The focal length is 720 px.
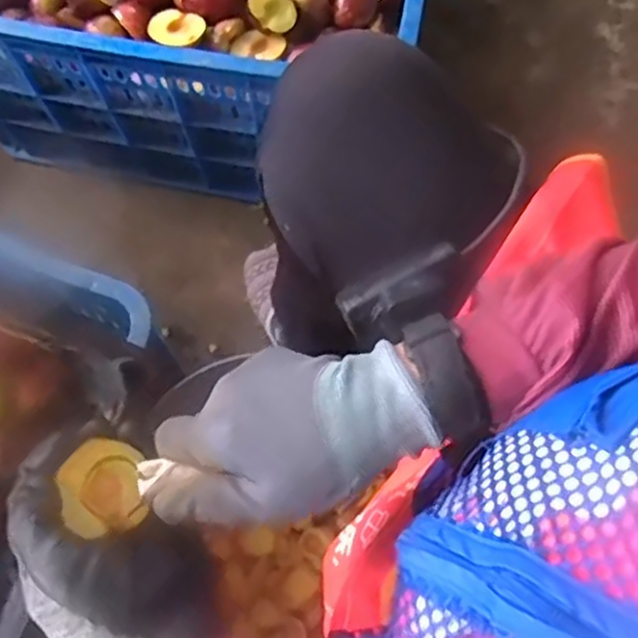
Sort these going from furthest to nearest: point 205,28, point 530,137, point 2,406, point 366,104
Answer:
1. point 530,137
2. point 205,28
3. point 2,406
4. point 366,104

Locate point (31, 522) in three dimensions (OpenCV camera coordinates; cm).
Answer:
(-13.1, 9.1, 33.2)

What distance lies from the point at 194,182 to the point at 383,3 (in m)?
0.333

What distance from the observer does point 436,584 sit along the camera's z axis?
28.9cm

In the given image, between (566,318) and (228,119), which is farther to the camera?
(228,119)

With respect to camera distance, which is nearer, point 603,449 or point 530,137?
point 603,449

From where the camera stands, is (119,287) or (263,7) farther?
(263,7)

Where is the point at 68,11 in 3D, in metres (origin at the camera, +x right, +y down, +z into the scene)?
(-0.282, -0.347, 0.769)

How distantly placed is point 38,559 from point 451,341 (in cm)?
21.0

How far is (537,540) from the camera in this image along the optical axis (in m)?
0.261

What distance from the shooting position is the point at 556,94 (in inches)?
37.76

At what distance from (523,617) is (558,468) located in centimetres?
6.1

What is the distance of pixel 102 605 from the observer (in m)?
0.321

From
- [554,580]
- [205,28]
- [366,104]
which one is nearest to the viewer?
[554,580]

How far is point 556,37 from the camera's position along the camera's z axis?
3.166ft

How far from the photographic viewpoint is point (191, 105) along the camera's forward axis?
0.730 metres

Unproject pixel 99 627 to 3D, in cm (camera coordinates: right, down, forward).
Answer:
(-9.3, 12.9, 31.5)

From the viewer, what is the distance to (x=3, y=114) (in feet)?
2.714

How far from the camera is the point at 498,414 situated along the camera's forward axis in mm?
350

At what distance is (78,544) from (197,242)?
62.2cm

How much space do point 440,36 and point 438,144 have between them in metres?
0.628

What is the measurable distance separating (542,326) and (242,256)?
622mm

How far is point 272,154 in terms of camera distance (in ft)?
1.563
